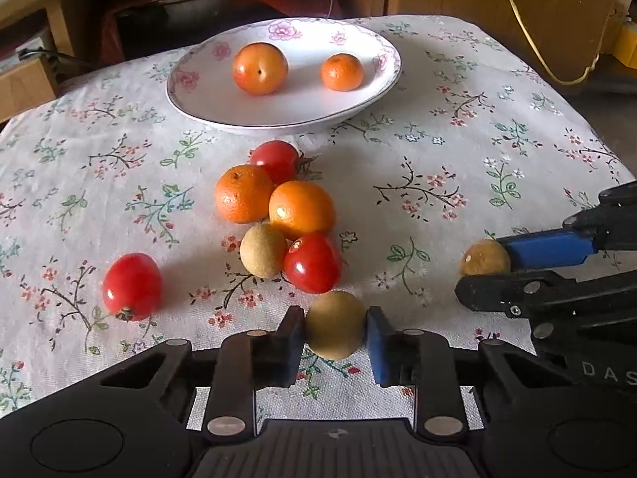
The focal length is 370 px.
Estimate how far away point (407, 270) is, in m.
0.191
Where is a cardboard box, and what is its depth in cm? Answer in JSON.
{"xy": [470, 2], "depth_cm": 39.9}
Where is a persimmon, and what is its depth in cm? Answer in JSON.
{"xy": [260, 68], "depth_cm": 25.3}
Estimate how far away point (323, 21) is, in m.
0.314
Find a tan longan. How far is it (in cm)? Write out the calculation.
Position in the image: (336, 331)
Edge pixels: (331, 360), (338, 290)
Size in pixels = sqrt((338 - 331)^2 + (360 - 290)^2) = 70 px
Real size: about 2.8 cm
Depth = focal length * real size / size in pixels = 370 * 2.8 / 70 = 14.8 cm
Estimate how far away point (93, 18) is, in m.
0.347
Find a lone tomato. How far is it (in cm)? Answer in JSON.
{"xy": [132, 286], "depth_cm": 15.4}
